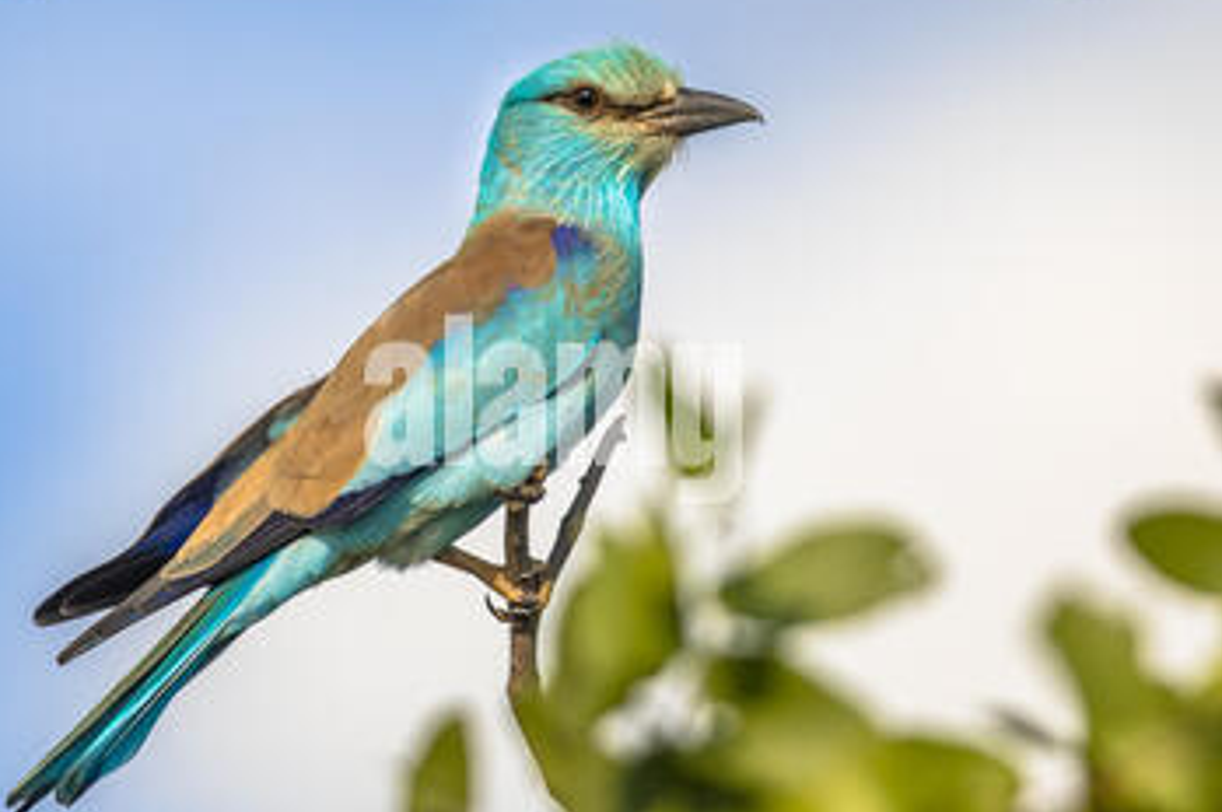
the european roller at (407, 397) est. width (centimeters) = 9
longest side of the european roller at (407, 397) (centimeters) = 30
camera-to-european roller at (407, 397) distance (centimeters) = 94
